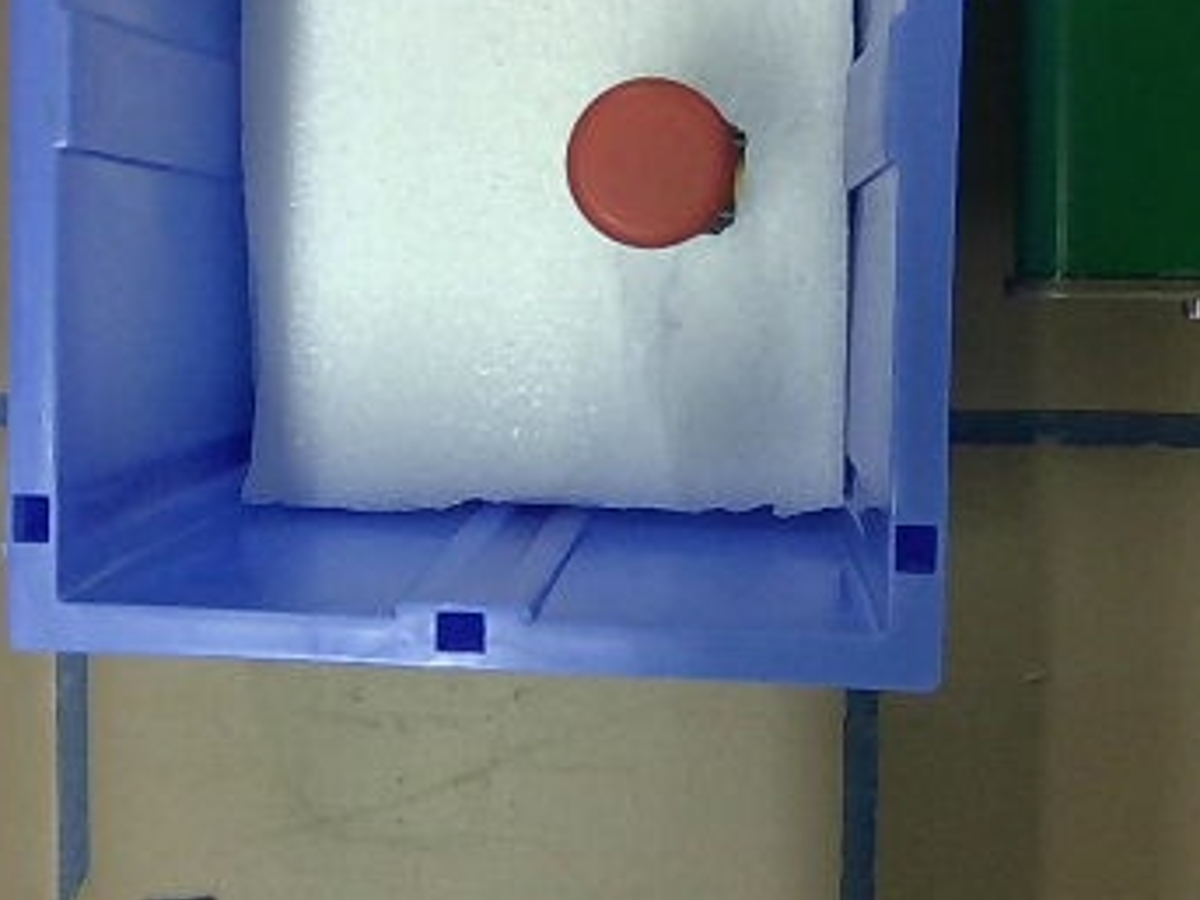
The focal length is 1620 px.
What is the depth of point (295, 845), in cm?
49.3
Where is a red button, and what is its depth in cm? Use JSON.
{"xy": [652, 145], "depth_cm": 36.3}
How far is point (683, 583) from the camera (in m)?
0.383
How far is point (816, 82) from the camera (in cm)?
43.5
